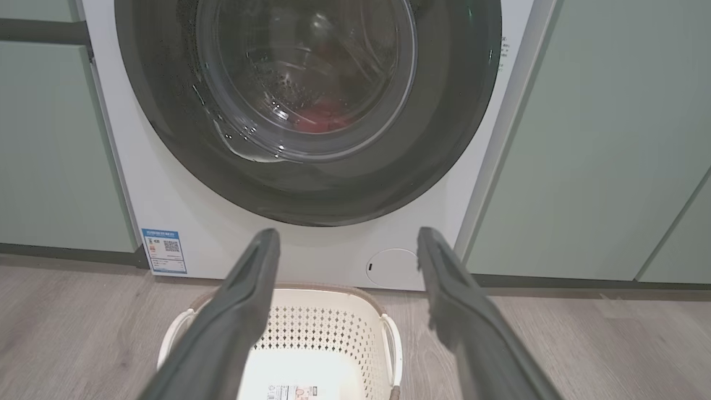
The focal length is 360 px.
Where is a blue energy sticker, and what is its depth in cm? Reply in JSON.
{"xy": [163, 241], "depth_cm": 69.6}
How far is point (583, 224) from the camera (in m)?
0.70
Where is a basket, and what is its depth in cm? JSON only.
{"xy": [327, 350], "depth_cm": 63.9}
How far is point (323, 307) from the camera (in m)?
0.61
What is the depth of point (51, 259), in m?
0.81
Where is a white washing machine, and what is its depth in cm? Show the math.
Position in the image: (304, 63)
Edges: (108, 117), (496, 117)
Span in the image = 496 - 108 = 388 px
Actual span: about 61.1 cm
Distance = focal length * actual span / span in the image = 360 * 61.1 / 388 = 56.7 cm
